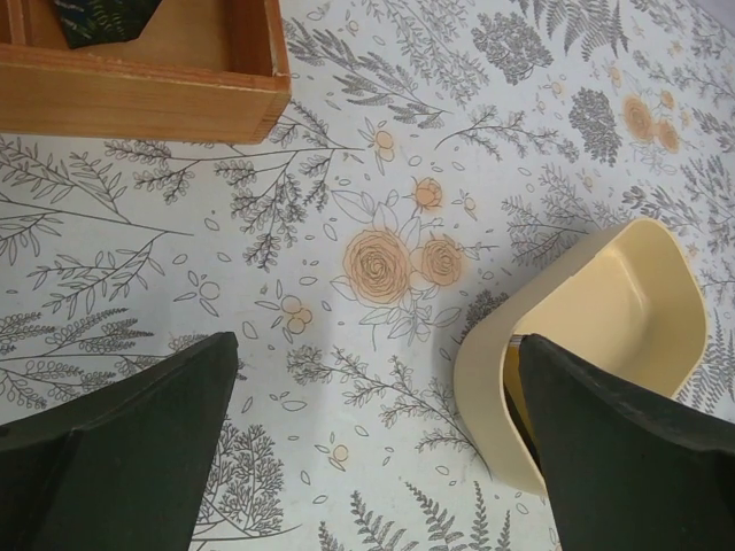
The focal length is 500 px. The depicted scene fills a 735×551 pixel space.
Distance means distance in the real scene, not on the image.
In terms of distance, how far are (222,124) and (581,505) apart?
0.615 ft

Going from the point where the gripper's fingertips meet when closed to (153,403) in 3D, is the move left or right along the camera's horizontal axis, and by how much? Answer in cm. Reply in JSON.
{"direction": "left", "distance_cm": 4.5}

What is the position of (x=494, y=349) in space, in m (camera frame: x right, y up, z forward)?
(0.060, -0.035, 0.230)

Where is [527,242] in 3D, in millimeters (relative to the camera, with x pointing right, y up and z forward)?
(101, 21, 309)

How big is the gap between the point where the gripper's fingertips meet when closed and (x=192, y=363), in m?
0.055

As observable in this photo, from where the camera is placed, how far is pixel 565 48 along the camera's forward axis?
0.366m

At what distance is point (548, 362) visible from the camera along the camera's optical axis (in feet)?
0.402

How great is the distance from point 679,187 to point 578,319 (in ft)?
0.625

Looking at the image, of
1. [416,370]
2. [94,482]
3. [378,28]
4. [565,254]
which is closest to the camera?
[94,482]

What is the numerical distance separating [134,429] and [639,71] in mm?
466

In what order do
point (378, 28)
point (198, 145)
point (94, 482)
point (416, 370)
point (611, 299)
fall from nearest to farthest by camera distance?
point (94, 482)
point (198, 145)
point (416, 370)
point (378, 28)
point (611, 299)

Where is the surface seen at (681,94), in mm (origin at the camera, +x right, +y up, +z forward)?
(287, 165, 438)

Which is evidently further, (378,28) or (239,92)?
(378,28)

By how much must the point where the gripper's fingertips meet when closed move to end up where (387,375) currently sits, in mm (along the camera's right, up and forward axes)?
(7, -30, 96)

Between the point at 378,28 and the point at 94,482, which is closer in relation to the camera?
the point at 94,482

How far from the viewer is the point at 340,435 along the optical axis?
0.228 m

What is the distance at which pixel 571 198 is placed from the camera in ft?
1.107

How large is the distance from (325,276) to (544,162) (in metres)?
0.184

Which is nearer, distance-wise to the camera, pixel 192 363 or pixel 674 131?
pixel 192 363

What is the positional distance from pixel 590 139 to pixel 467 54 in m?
0.118

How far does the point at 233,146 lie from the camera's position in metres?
0.230

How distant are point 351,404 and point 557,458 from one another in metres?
0.130

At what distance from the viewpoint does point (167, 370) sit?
11.1 cm

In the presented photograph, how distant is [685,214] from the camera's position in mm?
404

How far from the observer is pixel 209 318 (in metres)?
0.211

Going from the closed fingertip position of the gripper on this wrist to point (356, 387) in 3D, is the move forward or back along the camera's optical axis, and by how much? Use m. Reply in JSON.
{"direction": "forward", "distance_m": 0.087}

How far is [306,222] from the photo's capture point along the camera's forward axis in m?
0.240
